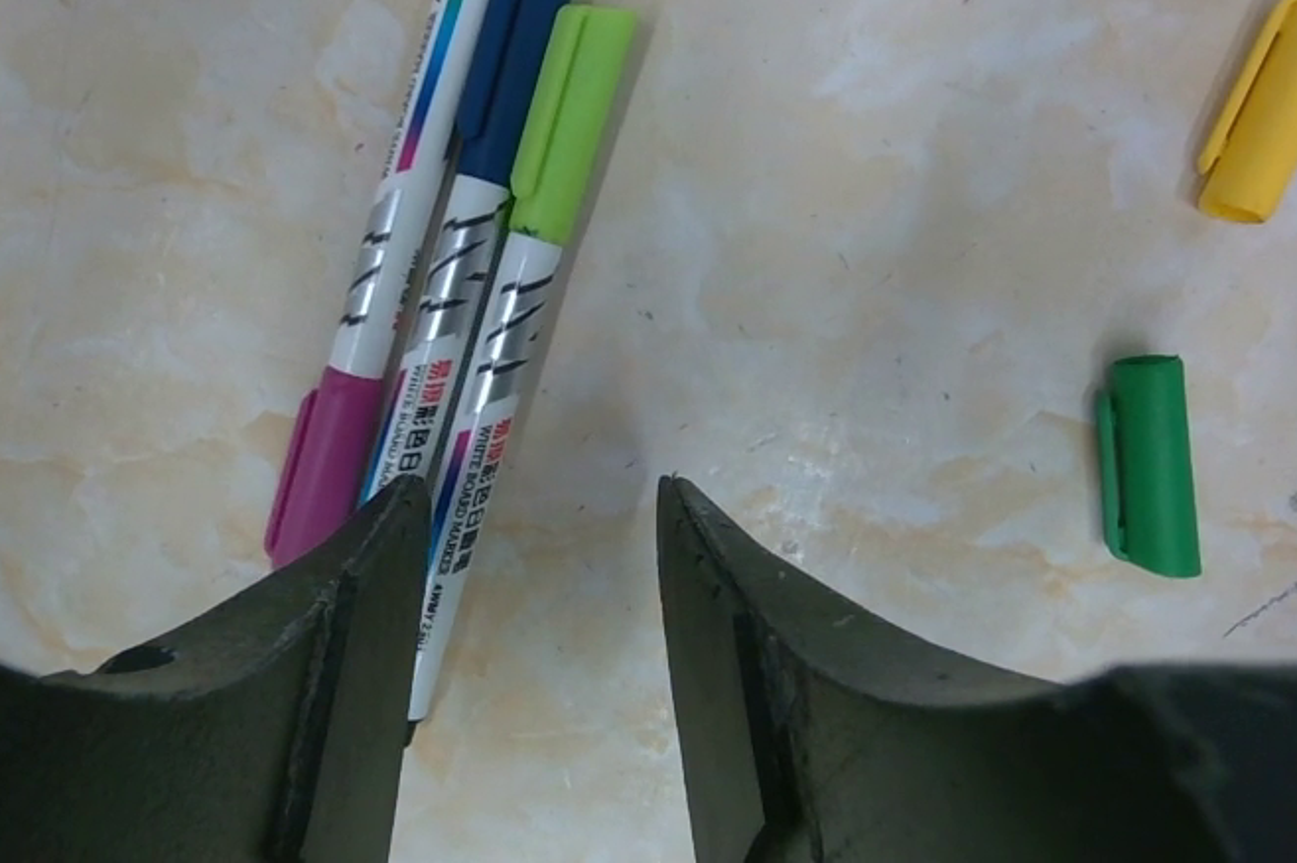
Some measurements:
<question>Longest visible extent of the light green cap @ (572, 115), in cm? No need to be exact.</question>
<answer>4 cm</answer>
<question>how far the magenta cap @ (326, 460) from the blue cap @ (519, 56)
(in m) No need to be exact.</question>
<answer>0.08 m</answer>
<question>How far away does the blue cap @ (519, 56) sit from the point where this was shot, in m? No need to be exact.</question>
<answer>0.14 m</answer>
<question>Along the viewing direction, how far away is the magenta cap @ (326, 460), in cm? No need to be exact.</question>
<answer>15 cm</answer>
